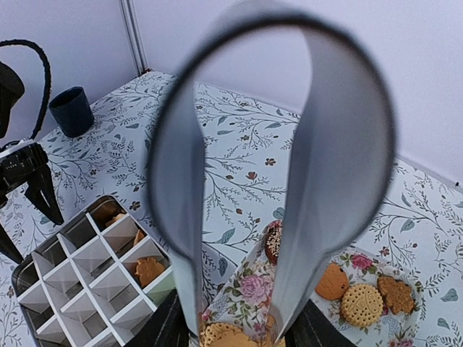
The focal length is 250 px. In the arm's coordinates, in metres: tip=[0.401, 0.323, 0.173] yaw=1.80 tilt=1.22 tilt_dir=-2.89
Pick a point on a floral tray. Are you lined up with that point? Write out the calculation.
Floral tray: at (394, 330)
Where the gripper would land if lowered straight down: (246, 336)
Offset right in the image ≈ 0.161 m
Offset up in the image ≈ -0.020 m (as if seen from straight overhead; perspective puts the point's pixel above the landing spot)
Image right, in the arm's axes = (cos(yaw), sin(yaw)) = (cos(1.80), sin(1.80)) = (-0.227, 0.974)
Image up, in the arm's axes = (-sin(yaw), cos(yaw)) = (-0.974, -0.227)
Move = offset right · image right + offset up · image up = 0.161 · (-0.227, 0.974) + (-0.020) · (-0.974, -0.227) = (-0.017, 0.161) m
New position = tip + move = (0.401, 0.323) + (-0.017, 0.161) = (0.384, 0.484) m
Distance to move = √((-0.017)² + 0.161²) = 0.162 m
Lined up (within 0.02 m)? 0.162 ≥ 0.02, so no
